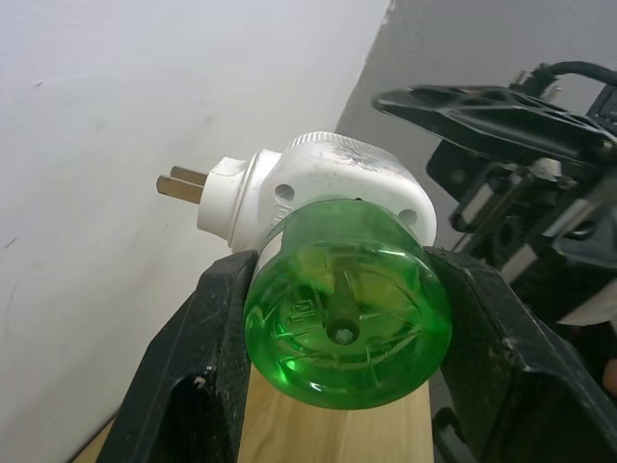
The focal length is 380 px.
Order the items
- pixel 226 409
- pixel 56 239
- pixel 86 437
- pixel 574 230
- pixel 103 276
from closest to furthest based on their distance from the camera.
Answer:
pixel 226 409
pixel 574 230
pixel 56 239
pixel 103 276
pixel 86 437

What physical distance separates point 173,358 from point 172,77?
0.513ft

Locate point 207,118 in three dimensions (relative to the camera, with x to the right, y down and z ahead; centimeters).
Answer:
(-5.8, -6.5, 22.9)

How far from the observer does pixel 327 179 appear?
0.313 ft

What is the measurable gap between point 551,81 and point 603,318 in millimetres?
98

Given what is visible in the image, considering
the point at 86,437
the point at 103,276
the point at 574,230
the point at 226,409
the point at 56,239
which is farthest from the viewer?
the point at 86,437

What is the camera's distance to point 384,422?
0.40 meters

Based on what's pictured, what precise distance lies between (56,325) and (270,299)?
0.534 feet

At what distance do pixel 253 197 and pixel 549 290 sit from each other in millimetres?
111

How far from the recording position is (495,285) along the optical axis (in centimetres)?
7.2

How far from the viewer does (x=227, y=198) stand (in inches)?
4.03

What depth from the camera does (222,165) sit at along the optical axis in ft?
0.36

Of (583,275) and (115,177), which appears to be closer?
(583,275)

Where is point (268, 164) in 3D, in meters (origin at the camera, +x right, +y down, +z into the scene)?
(-0.010, -0.017, 0.105)

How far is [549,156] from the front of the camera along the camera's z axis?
0.11 m

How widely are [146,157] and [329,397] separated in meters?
0.15

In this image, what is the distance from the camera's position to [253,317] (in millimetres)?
76

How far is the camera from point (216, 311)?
0.07 meters

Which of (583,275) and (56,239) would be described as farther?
(56,239)

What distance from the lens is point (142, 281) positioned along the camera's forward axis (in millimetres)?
244

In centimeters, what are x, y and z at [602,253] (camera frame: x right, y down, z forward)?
(9.7, 0.9, 12.3)

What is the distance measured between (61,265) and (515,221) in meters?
0.19

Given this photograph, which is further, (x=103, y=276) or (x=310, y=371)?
(x=103, y=276)
